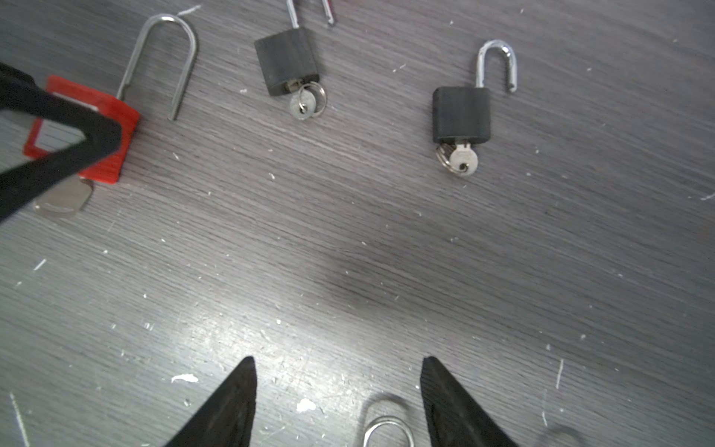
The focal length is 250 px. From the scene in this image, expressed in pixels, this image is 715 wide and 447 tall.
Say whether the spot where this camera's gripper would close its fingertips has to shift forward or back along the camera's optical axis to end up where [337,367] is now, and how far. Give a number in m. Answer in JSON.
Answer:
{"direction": "forward", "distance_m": 0.058}

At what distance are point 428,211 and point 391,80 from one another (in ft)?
0.261

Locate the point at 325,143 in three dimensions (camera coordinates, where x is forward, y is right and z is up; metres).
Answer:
(0.156, -0.010, 0.047)

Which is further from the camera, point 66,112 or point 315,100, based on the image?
point 315,100

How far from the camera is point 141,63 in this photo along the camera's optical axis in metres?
0.159

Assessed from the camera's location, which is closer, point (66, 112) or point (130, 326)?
point (66, 112)

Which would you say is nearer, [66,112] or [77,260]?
[66,112]

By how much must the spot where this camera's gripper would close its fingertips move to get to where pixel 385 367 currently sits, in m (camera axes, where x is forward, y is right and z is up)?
(0.057, 0.028, -0.030)

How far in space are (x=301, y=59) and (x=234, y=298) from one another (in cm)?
13.8

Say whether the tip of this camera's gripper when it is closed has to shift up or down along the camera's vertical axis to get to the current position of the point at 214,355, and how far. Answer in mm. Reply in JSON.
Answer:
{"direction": "down", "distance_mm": 24}

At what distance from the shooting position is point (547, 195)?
0.503ft

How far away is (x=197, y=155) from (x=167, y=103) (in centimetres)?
3.7

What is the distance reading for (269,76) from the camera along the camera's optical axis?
0.146 m

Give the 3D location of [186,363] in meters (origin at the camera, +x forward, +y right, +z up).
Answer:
(0.153, -0.095, -0.079)

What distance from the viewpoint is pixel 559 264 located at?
15.2cm

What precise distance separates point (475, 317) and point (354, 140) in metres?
0.125

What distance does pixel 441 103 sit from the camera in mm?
144

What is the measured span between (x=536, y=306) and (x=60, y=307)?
0.293 m

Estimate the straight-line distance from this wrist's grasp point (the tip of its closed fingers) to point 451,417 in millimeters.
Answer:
40

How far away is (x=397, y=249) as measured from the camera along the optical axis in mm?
154

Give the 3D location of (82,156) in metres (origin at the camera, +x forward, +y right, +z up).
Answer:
(0.123, -0.127, 0.032)

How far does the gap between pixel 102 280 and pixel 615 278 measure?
0.314 m

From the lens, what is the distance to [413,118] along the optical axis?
156mm

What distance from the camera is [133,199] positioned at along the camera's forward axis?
0.514ft

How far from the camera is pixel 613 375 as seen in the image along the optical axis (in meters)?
0.150
